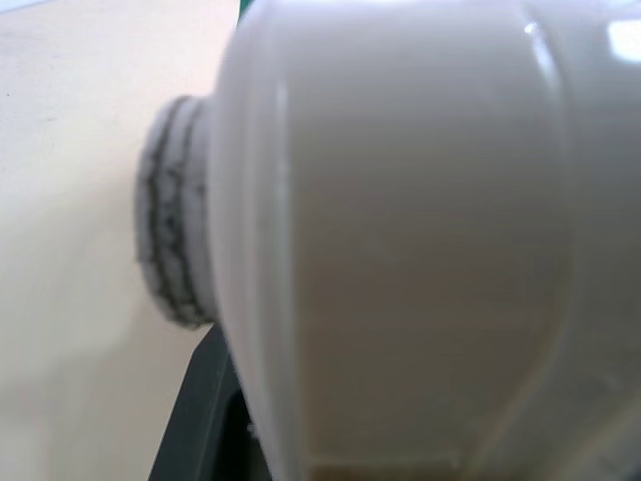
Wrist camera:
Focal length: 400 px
What is the Euclidean distance between the white box at (402, 250) and point (248, 447)? Use m.
Answer:
0.038m
What's the camera's distance to the white box at (402, 250)? Use m.
Answer:
0.052m
how far away is point (325, 332) from the camera in this shot
Use m.
Answer:
0.054m
What's the range from the camera to point (604, 99)? Use m.
Answer:
0.054m
